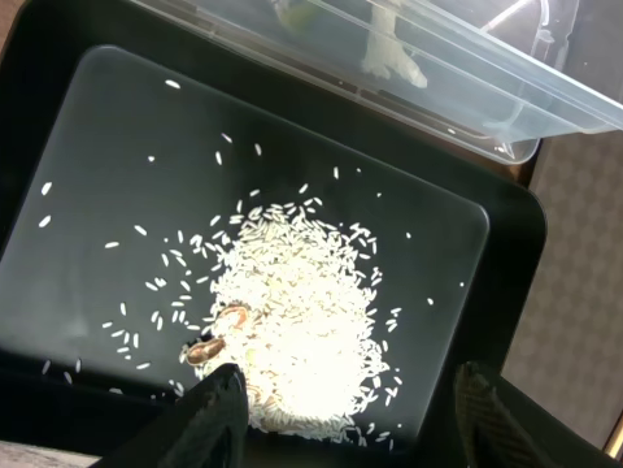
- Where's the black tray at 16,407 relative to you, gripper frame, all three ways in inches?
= 5.8 to the left, 3.1 down, 2.5 forward
